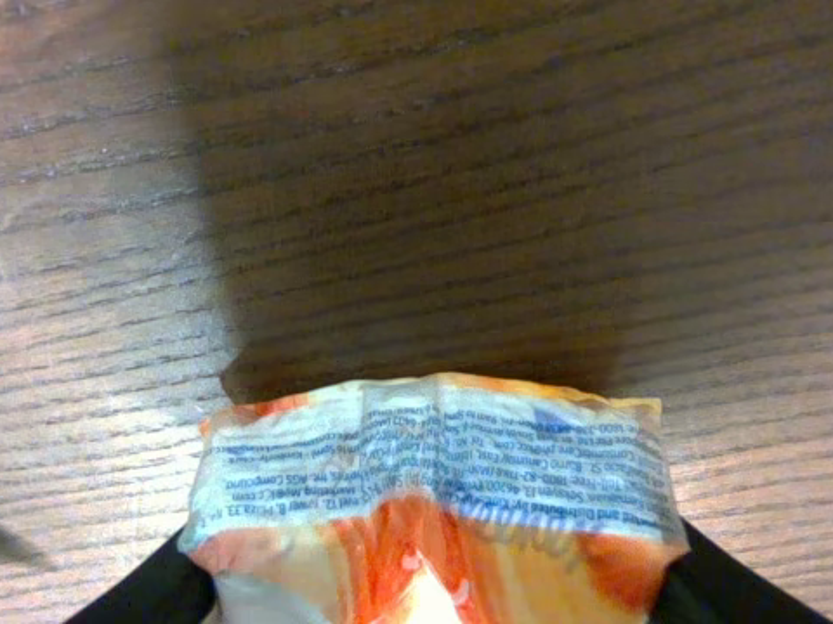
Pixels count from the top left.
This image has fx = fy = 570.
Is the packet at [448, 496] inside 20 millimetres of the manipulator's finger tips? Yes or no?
No
